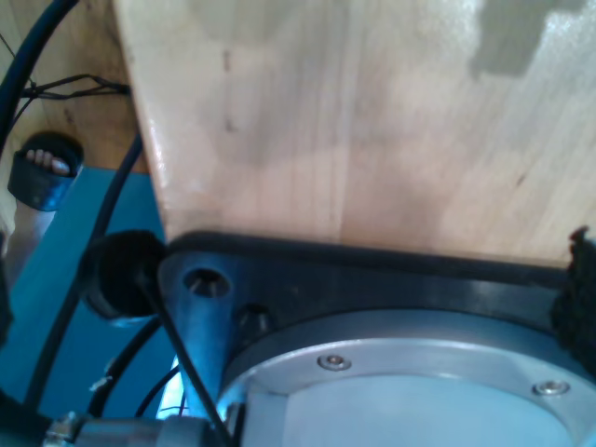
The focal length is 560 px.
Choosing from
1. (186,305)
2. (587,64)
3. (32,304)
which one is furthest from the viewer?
(32,304)

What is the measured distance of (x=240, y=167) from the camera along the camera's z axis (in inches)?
4.86

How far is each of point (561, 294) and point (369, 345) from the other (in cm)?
4.6

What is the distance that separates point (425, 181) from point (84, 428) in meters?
0.11

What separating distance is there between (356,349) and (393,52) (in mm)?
71

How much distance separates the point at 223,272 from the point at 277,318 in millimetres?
20

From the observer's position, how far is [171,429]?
157 millimetres

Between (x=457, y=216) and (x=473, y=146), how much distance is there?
1.9 centimetres

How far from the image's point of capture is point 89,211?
52.08 inches

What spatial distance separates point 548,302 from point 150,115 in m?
0.10

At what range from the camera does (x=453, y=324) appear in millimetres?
131

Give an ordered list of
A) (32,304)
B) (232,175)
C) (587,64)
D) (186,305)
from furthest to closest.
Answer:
(32,304)
(186,305)
(232,175)
(587,64)

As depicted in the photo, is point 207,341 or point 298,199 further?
point 207,341

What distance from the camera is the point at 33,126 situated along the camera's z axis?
51.98 inches

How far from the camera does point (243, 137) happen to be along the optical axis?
11.8 centimetres

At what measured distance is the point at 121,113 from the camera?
4.134 feet

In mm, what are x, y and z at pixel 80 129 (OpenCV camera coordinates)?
(-494, -223, 1311)

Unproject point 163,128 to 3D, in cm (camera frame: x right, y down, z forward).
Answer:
(-2.8, -2.0, 11.9)

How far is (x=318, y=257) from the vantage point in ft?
0.45

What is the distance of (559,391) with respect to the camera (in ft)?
0.47

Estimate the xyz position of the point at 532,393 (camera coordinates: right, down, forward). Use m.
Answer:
(0.059, 0.042, 0.144)

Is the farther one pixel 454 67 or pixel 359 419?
pixel 359 419

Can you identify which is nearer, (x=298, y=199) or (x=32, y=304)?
(x=298, y=199)
